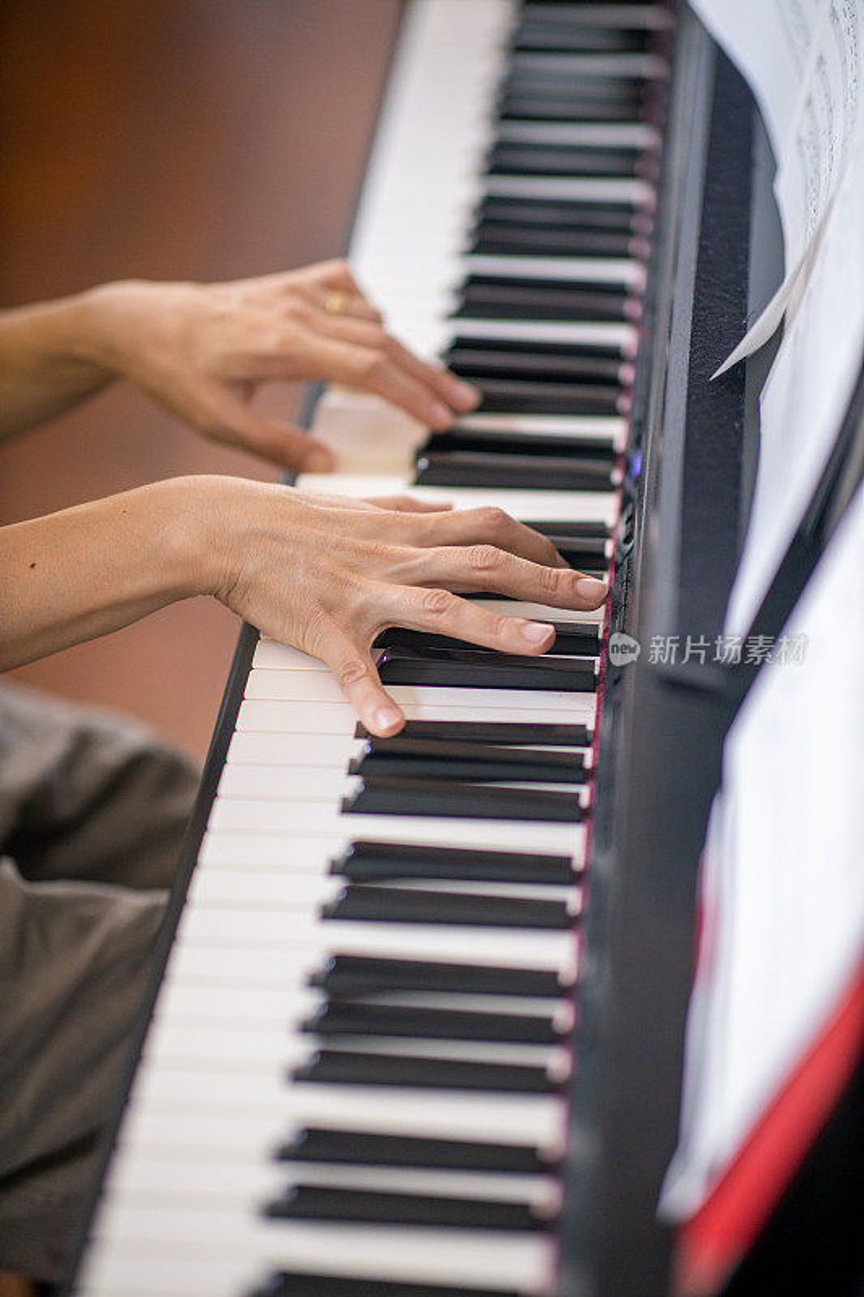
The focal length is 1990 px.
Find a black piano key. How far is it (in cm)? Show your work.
Location: (399, 1210)
Opposite edges: (273, 1203), (548, 1223)
Span in the image = √((548 - 273)² + (1223 - 1203)²) = 276 px
Physical span ≈ 8.9 cm
Depth = focal length · physical span / span in the image = 1990 · 8.9 / 276 = 64.2 cm
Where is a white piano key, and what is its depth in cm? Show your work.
Location: (313, 1174)
Opposite edges: (109, 1181), (560, 1190)
Span in the image = √((560 - 109)² + (1190 - 1181)²) = 451 px
Physical span ≈ 14.7 cm
Depth = focal length · physical span / span in the image = 1990 · 14.7 / 451 = 64.9 cm
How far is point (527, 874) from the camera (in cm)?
70.7
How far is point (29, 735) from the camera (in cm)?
92.1
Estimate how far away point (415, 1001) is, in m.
0.683
